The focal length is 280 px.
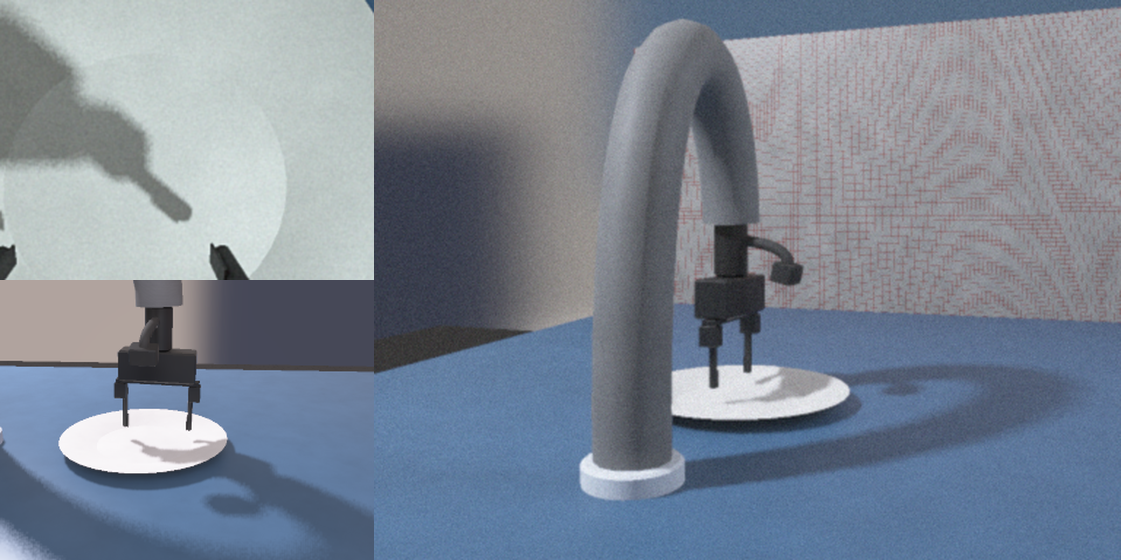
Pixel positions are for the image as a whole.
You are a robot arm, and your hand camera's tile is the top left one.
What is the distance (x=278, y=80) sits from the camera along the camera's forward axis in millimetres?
146

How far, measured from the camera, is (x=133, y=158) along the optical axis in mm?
139

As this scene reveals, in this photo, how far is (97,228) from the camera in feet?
0.46

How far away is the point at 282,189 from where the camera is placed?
159 millimetres

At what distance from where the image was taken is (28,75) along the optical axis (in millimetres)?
119

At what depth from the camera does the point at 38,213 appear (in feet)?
0.43

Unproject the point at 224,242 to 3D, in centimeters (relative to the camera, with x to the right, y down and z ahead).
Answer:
(2.0, 5.8, 15.7)

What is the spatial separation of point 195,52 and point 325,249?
12.6 centimetres

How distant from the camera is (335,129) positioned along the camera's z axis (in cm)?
15.2

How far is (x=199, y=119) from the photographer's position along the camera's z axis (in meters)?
0.14

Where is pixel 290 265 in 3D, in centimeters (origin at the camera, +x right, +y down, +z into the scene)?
(5.6, 7.1, 16.3)
